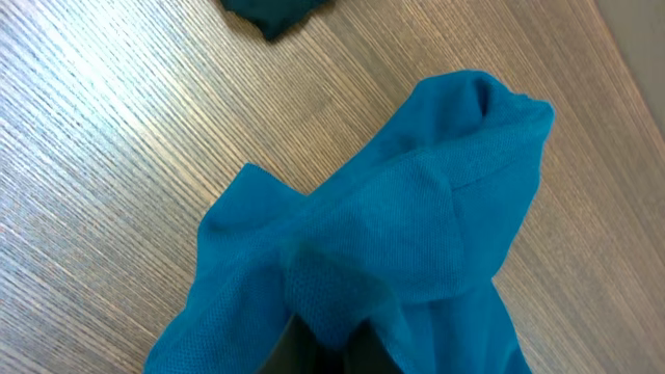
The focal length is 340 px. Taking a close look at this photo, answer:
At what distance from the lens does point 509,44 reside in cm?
27.0

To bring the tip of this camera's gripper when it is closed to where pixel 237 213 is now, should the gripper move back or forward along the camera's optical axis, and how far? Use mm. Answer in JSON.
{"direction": "forward", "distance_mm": 79}

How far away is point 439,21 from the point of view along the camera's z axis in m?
0.243

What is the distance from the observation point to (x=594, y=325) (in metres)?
0.299

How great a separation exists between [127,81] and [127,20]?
31 millimetres

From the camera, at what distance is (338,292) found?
8.0cm

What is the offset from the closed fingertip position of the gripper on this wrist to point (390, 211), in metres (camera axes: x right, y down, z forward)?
(0.027, -0.023, 0.057)

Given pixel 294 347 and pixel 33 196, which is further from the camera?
pixel 33 196

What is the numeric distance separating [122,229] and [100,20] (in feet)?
0.335

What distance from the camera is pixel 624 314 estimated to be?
317 mm

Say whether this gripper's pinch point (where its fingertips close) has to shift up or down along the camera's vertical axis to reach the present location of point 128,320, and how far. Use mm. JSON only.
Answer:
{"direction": "down", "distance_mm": 31}

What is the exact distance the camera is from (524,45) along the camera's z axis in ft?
0.909

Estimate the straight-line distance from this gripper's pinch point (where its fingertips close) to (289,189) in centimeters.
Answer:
10.4

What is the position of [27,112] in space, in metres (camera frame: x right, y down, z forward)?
(-0.137, -0.034, 0.150)

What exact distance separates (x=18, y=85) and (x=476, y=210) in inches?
8.66

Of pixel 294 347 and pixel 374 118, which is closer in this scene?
pixel 294 347

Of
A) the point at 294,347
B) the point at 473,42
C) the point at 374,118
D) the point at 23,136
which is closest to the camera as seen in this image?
the point at 294,347

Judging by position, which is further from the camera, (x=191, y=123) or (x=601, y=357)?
(x=601, y=357)

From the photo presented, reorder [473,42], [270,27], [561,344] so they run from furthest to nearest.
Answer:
[561,344] → [473,42] → [270,27]

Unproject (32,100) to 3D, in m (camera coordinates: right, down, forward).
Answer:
(-0.136, -0.040, 0.151)

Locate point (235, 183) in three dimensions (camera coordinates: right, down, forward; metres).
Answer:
(-0.053, -0.002, 0.181)

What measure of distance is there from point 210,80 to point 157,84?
1.03 inches

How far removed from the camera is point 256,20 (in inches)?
7.06

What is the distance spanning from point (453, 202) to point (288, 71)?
11.9cm

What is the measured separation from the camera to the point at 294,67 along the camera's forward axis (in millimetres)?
199

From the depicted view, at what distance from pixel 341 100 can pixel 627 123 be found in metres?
0.310

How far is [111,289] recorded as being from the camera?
159 millimetres
